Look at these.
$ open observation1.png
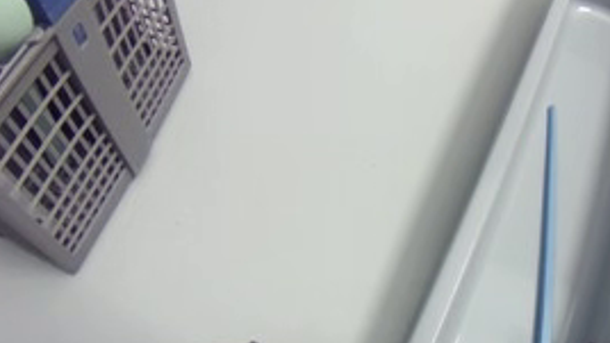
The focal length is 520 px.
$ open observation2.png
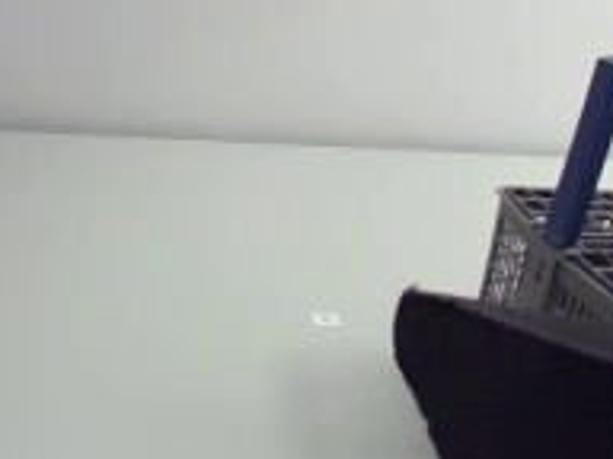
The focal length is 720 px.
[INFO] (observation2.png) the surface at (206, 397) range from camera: 386mm.
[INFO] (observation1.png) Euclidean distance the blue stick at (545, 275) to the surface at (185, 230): 183mm.
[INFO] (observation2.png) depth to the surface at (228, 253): 546mm.
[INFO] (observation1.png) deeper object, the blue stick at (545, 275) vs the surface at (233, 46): The surface at (233, 46).
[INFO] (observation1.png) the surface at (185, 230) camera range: 262mm.
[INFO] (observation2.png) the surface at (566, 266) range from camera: 316mm.
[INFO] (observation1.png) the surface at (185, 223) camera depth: 264mm.
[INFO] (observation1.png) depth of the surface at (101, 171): 246mm.
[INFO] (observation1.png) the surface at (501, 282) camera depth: 234mm.
